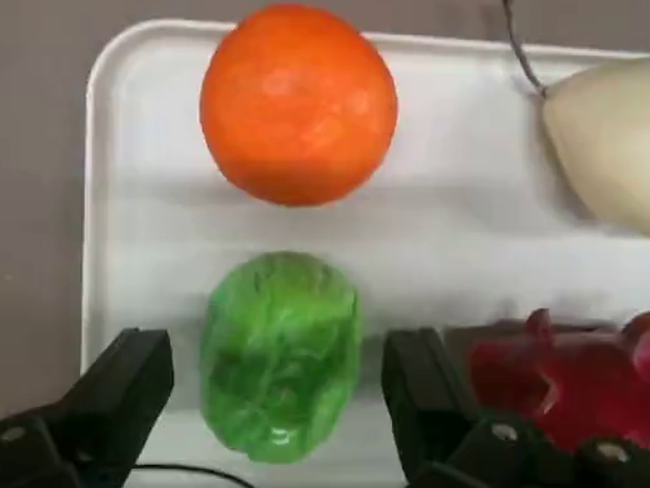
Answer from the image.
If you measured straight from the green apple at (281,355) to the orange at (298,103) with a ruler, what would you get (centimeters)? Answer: around 8.4cm
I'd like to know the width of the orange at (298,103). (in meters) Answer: around 0.068m
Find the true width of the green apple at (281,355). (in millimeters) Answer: around 60mm
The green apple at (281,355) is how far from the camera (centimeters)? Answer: around 16.7cm
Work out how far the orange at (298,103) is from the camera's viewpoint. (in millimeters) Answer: around 159mm
